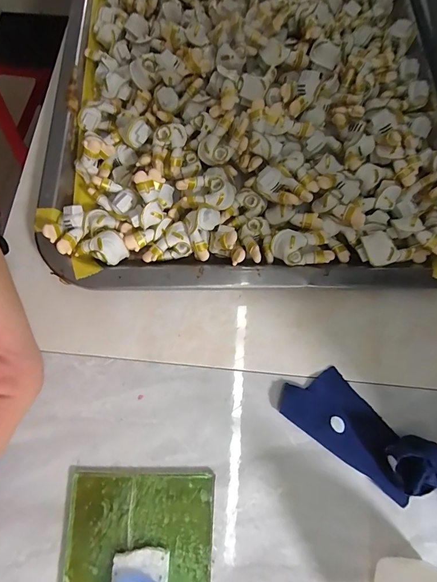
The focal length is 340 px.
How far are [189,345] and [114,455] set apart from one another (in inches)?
2.68

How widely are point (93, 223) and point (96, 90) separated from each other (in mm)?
112

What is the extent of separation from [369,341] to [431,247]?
2.51 inches

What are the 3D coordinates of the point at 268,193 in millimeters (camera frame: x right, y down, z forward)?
(29, -57, 201)

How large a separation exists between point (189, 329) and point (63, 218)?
0.322 feet

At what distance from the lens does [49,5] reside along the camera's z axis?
47.9 cm

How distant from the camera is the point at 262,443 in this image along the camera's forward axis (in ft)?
0.593

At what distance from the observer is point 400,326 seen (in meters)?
0.205

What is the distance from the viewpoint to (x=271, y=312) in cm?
20.4

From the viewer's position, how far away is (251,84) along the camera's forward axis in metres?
0.207

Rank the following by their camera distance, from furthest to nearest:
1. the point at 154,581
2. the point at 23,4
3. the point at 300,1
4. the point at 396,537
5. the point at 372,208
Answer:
the point at 23,4, the point at 300,1, the point at 372,208, the point at 396,537, the point at 154,581

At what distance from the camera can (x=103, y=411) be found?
0.589 feet

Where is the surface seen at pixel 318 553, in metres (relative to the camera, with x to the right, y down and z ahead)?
(0.046, 0.124, 0.169)

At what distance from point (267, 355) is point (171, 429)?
0.065m

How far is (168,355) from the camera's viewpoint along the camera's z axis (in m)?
0.191

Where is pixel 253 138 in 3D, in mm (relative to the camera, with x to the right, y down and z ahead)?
(19, -88, 196)

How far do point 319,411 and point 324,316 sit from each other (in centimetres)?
5.2

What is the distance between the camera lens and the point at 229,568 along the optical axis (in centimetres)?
16.3

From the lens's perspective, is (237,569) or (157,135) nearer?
(237,569)

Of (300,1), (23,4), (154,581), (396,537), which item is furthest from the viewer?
(23,4)

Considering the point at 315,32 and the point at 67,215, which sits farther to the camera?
the point at 315,32

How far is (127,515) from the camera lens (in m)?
0.162
